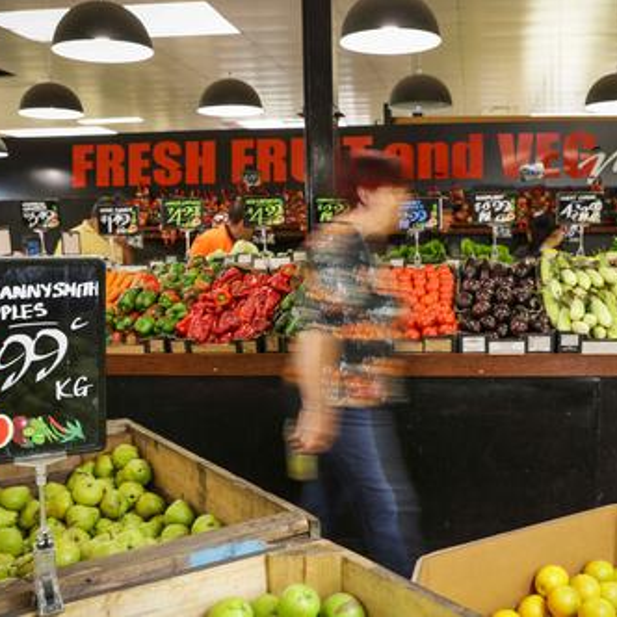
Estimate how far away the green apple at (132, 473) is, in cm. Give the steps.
Opposite edges: (116, 474), (153, 473)
Real size ≈ 11.5 cm
Size in pixels = √((153 − 116)² + (474 − 473)²) = 37 px
Focal length ≈ 720 px
Depth = focal length × real size / size in pixels = 720 × 11.5 / 37 = 223.8 cm
